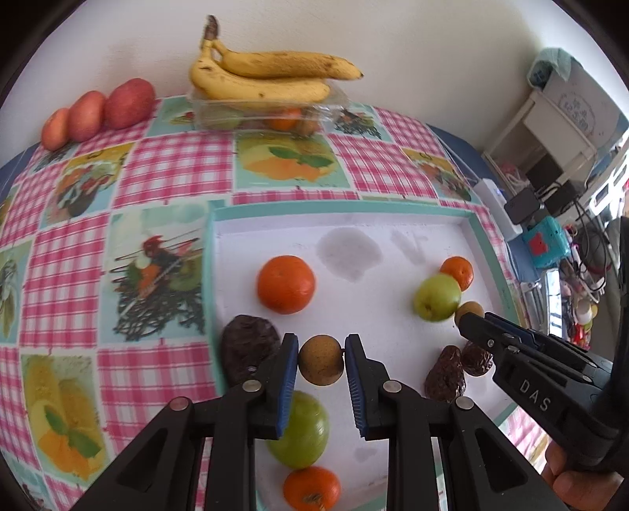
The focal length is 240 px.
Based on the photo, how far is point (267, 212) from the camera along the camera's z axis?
0.17 meters

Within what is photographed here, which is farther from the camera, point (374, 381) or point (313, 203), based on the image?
point (313, 203)

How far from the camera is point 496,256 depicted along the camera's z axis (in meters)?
0.23

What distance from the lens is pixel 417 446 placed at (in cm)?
4.9

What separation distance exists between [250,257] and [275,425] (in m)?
0.14

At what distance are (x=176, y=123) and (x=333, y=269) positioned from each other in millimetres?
279

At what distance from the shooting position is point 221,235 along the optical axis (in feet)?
0.58

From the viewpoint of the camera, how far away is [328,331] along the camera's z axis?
6.73 inches

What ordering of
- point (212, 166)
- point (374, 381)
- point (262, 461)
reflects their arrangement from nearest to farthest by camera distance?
point (374, 381), point (262, 461), point (212, 166)

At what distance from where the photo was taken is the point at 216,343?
0.421 feet

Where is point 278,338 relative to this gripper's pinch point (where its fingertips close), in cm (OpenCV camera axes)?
(-2.4, 0.1, 0.6)

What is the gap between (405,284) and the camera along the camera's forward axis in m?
0.21

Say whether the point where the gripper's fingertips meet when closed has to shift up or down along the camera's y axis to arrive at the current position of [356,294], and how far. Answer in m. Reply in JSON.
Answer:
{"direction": "up", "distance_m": 0.021}

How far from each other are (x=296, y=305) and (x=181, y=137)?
24.4cm

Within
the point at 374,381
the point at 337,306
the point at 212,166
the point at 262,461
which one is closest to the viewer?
the point at 374,381

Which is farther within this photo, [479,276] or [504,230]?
[504,230]

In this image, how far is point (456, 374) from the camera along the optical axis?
153 mm

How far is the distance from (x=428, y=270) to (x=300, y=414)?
0.18 meters

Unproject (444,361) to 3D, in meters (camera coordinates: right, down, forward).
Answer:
(0.101, 0.068, 0.167)

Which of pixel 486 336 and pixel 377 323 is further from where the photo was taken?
pixel 377 323

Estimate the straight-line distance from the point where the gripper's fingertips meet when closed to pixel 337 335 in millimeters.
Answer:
44

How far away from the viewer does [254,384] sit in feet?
0.25

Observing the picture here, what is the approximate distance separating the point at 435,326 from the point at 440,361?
0.125 feet

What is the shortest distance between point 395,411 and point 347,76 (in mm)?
338

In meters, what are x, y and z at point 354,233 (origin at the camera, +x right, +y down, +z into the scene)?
(0.032, -0.039, 0.213)

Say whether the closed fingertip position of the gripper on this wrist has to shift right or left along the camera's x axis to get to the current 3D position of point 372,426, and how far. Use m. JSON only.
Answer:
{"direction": "right", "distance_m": 0.017}

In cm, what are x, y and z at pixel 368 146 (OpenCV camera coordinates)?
(6.9, -18.2, 29.5)
